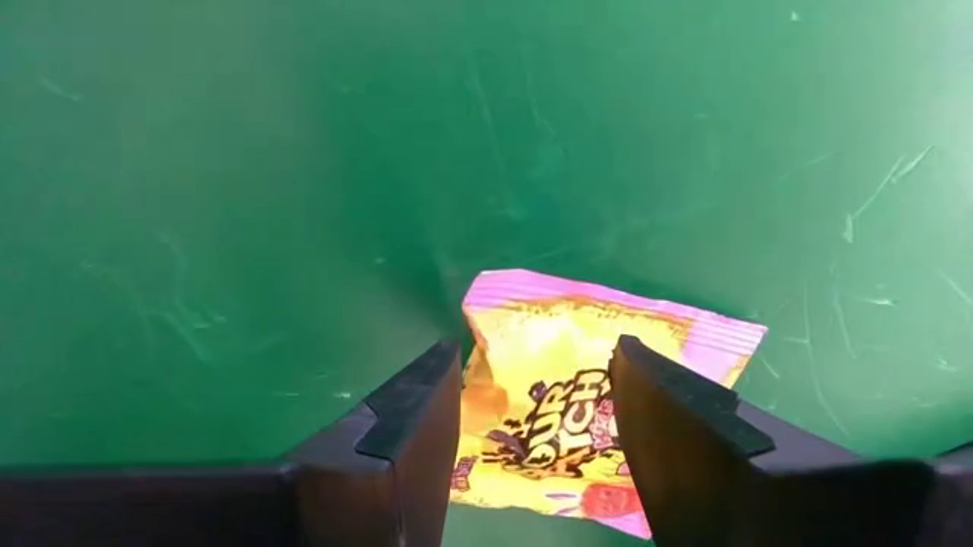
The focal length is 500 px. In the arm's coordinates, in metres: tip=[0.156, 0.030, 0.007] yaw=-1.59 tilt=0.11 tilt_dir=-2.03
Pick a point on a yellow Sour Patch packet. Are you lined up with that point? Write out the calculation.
Yellow Sour Patch packet: pixel (586, 411)
Spot straight below the gripper: (538, 343)
Offset right in the image ≈ 0.012 m
Offset up in the image ≈ -0.021 m
Image right, in the arm's axes = (cos(yaw), sin(yaw)) = (cos(-1.59), sin(-1.59)) = (-0.019, -1.000)
Image up, in the arm's axes = (-sin(yaw), cos(yaw)) = (1.000, -0.019)
Move = offset right · image right + offset up · image up = 0.012 · (-0.019, -1.000) + (-0.021) · (1.000, -0.019) = (-0.021, -0.012) m
New position = tip + move = (0.156, 0.030) + (-0.021, -0.012) = (0.135, 0.018) m
Distance to move = √((-0.021)² + (-0.012)²) = 0.024 m
Lined up (within 0.02 m)? 0.024 ≥ 0.02, so no
